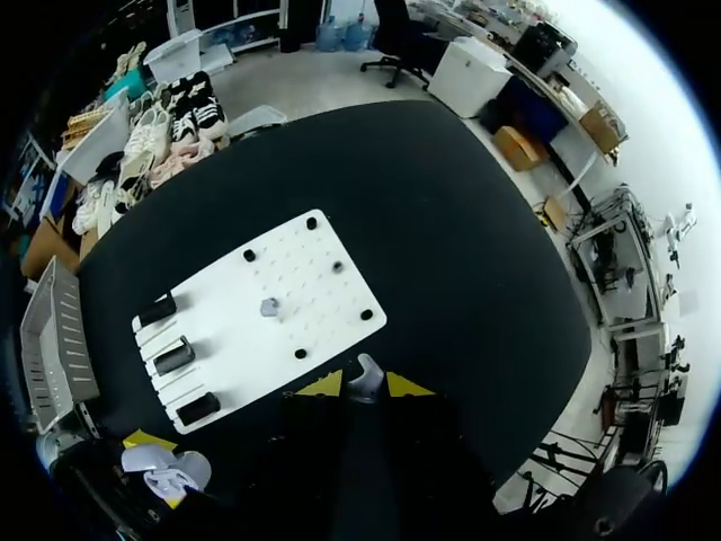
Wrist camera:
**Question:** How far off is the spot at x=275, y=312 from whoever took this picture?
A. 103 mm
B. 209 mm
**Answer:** B

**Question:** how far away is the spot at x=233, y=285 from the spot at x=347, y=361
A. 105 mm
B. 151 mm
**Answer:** B

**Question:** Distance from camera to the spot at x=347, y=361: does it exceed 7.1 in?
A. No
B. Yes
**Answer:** B

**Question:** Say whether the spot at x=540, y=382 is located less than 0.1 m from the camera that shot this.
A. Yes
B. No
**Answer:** B

